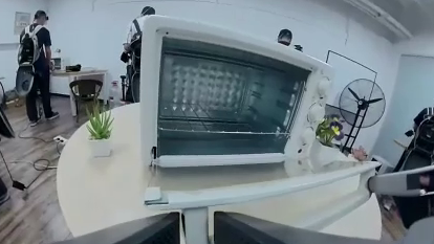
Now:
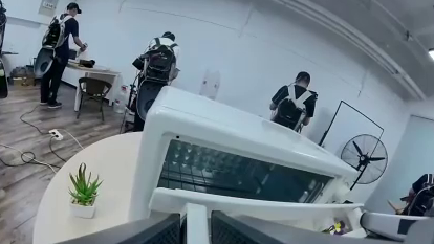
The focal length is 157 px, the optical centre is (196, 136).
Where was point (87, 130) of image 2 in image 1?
hidden
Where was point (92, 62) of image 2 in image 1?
[78, 66]
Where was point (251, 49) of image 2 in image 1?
[229, 18]
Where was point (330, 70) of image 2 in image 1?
[312, 23]
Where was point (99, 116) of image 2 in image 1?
hidden
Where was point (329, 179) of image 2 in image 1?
[307, 74]
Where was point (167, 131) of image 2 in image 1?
[158, 27]
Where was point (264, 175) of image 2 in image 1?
[257, 101]
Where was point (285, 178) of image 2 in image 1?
[274, 93]
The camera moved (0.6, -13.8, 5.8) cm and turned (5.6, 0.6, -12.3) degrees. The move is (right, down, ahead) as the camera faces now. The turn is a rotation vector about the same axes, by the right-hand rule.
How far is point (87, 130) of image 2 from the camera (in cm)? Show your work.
In image 1: hidden, so can't triangulate
Depth ≈ 192.7 cm
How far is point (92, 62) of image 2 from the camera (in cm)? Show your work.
In image 1: (78, 66)
Lens distortion: too large to triangulate
Depth ≈ 244.2 cm
